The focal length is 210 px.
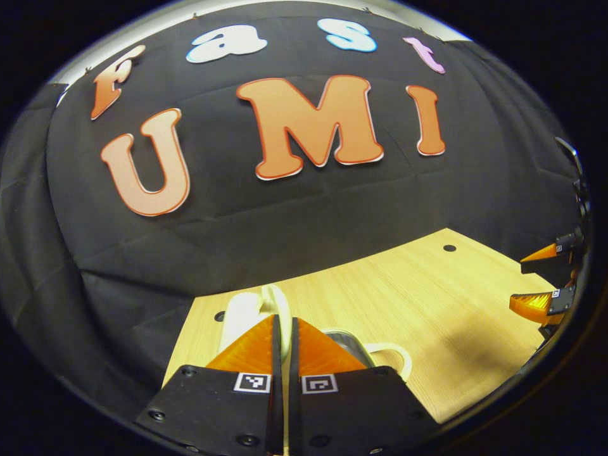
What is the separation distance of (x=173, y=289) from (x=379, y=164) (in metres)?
0.88

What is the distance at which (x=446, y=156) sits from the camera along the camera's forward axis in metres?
0.61

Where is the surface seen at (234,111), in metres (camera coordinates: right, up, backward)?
(-0.170, 0.342, -0.414)

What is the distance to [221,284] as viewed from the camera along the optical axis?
65.9cm

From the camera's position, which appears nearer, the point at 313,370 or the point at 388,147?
the point at 313,370

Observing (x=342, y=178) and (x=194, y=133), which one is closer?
(x=194, y=133)

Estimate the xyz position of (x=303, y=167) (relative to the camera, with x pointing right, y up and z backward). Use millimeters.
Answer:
(0, 188, -528)

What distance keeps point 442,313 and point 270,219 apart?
577 millimetres

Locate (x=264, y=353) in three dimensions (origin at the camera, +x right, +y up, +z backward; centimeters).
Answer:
(-1.9, -7.4, -8.5)

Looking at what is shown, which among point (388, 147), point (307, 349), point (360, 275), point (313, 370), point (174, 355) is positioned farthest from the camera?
point (360, 275)

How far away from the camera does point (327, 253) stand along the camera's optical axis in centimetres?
68.4

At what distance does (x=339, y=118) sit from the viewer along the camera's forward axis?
1.573 ft

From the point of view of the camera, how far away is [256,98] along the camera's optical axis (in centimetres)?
40.8

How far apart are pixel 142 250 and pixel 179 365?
43.9cm

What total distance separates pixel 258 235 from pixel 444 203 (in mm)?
772

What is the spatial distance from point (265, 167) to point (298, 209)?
17.0cm

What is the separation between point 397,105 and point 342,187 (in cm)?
37.9

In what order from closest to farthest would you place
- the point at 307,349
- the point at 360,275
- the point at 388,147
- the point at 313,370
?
the point at 313,370
the point at 307,349
the point at 388,147
the point at 360,275

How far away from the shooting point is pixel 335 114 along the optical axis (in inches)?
18.57

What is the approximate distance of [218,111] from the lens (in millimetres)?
404

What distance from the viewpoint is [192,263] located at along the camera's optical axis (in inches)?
23.34

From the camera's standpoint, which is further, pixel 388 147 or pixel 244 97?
pixel 388 147

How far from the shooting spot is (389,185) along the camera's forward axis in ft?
2.01
